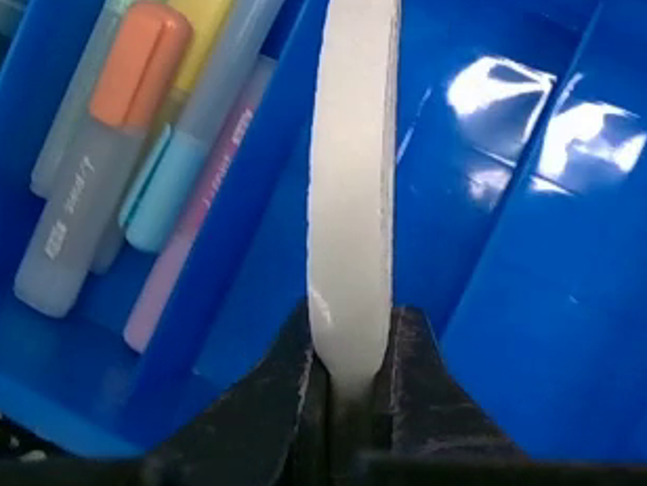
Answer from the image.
Q: What's the extra depth of the spot at (446, 268) beyond the spot at (57, 390) in m? Digits only.
A: 0.045
Q: Does the spot at (503, 226) fall at a range of less than 0.7 meters from the camera? (Y/N)
A: Y
Q: Can you see whether the spot at (440, 83) or the spot at (230, 426) is farther from the camera?
A: spot at (440, 83)
Q: Camera-to-spot at (561, 114) range in m? Digits only.
A: 0.291
Q: what's the real distance the spot at (57, 390) to the spot at (503, 226)
(Unit: m) Digits only.
A: 0.159
Q: Where along the depth axis is the spot at (572, 426), counting from the camera in m? Digits only.
A: 0.296
Q: Compute the norm of the vector from the spot at (572, 426) to the spot at (230, 426). (Unit: m) Digits only.
A: 0.234
